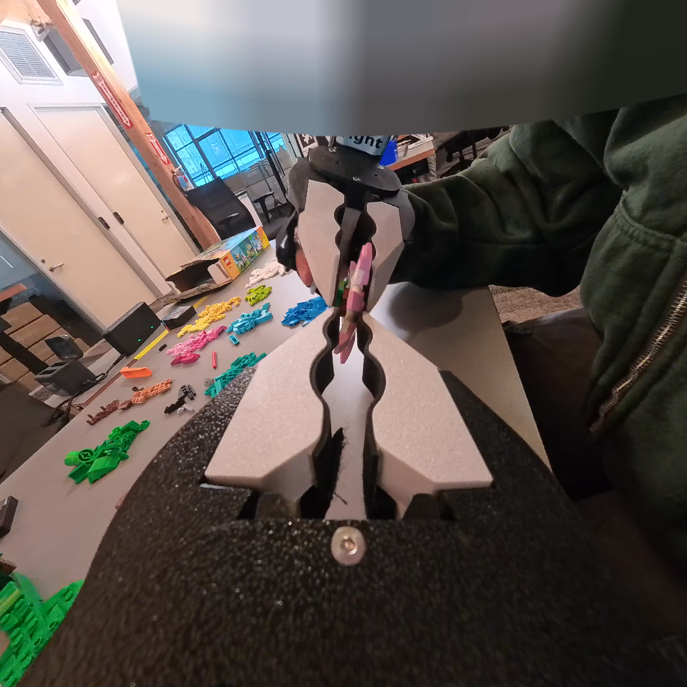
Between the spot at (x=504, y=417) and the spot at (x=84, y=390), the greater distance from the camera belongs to the spot at (x=84, y=390).
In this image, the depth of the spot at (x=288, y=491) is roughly 6.9 cm.
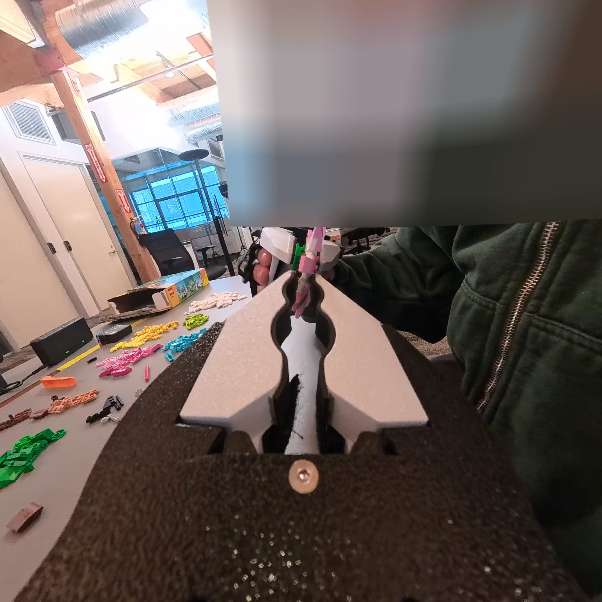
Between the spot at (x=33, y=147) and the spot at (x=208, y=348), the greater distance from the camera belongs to the spot at (x=33, y=147).
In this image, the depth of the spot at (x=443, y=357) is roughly 40.8 cm.
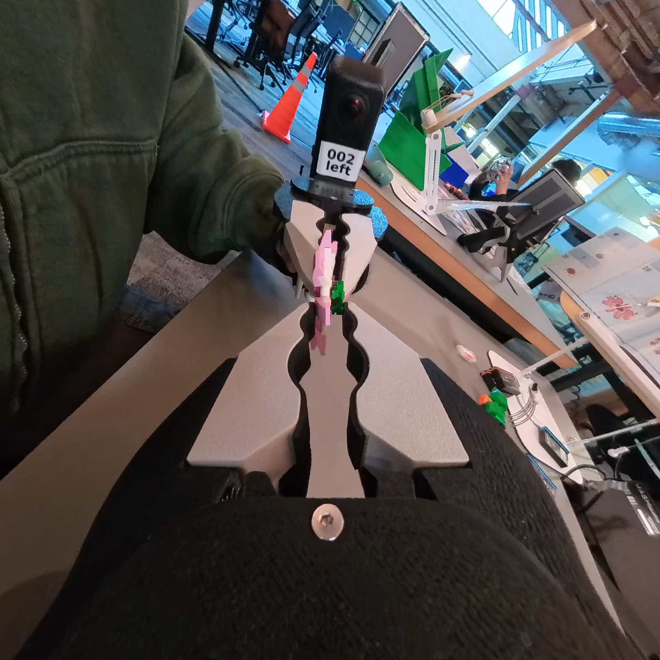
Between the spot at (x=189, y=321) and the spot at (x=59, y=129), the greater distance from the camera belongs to the spot at (x=189, y=321).
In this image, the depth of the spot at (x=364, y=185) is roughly 50.8 cm.
